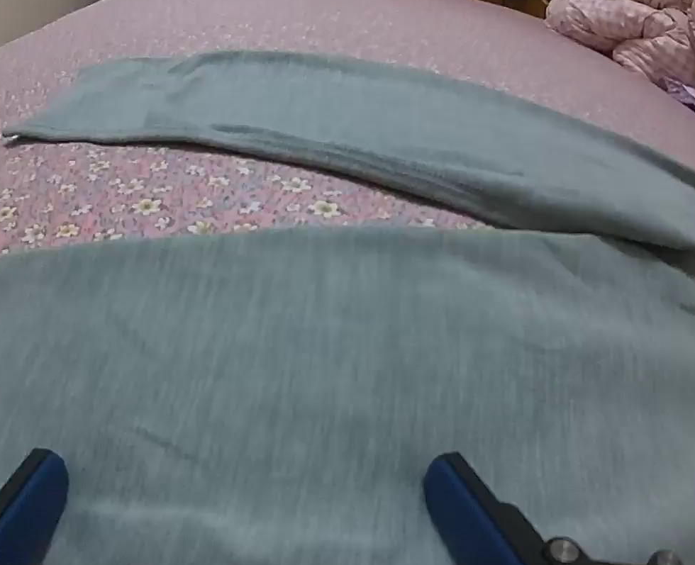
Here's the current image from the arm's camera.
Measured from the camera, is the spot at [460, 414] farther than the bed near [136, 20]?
no
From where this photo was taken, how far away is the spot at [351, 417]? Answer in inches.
From the lens, the spot at [351, 417] is about 5.2 in away.
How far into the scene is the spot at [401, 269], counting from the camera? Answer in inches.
The camera is separated from the spot at [401, 269] by 7.0 in.
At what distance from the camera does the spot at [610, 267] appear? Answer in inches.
The camera is separated from the spot at [610, 267] by 7.9 in.
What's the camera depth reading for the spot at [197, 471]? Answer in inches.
The distance between the camera and the spot at [197, 471] comes out to 4.3 in.
